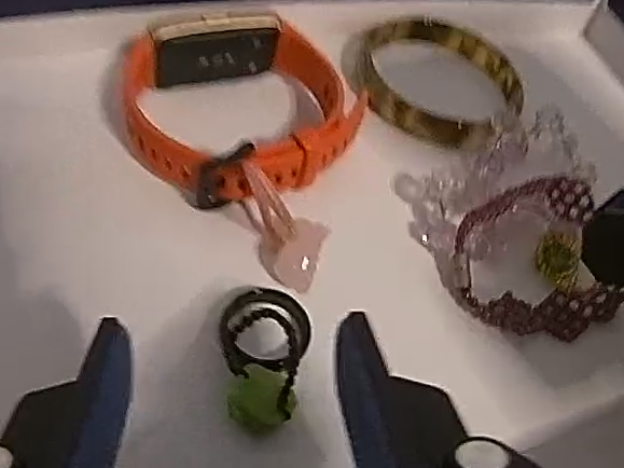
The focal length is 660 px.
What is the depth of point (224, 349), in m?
0.152
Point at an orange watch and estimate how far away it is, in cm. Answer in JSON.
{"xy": [215, 46], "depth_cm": 20.6}
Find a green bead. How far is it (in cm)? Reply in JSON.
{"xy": [251, 402], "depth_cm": 13.8}
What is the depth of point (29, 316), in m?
0.155
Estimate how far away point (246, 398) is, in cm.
13.9
